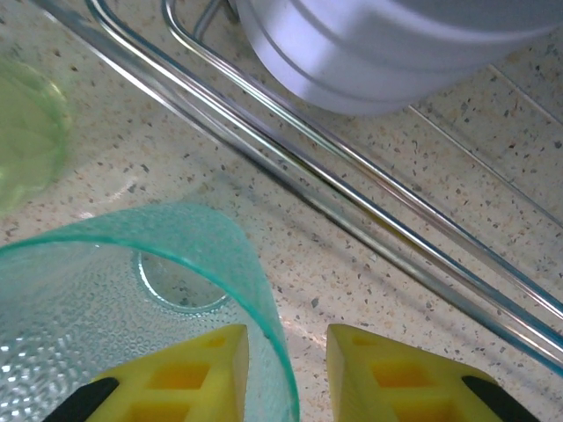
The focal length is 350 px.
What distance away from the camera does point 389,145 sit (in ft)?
0.510

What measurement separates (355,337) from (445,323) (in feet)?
0.393

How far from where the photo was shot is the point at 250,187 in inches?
6.10

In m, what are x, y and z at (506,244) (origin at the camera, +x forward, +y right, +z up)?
(0.169, 0.111, -0.015)

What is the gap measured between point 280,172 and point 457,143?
0.272 ft

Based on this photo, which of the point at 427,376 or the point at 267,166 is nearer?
the point at 427,376

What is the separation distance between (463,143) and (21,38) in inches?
7.57

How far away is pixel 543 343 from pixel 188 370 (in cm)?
19.8

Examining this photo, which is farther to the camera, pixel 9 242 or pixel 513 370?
pixel 513 370

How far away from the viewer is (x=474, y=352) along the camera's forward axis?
181mm

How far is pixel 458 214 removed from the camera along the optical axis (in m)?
0.164

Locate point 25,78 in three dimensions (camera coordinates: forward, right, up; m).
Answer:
(0.139, -0.105, 0.056)

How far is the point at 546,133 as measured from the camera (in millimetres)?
159

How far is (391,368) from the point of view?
0.231 ft

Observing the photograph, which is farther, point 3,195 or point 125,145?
point 125,145

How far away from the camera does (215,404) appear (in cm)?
5.6

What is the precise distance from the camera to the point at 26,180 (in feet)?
0.387
